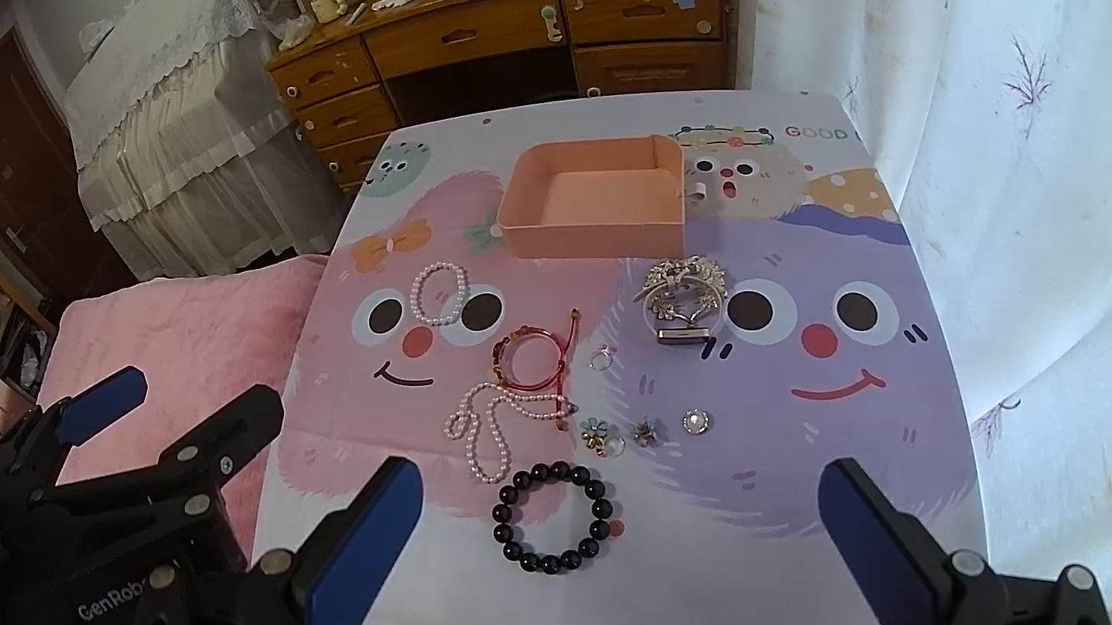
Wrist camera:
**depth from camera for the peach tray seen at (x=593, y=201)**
19.4 inches

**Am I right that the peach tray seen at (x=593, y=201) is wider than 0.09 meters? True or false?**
true

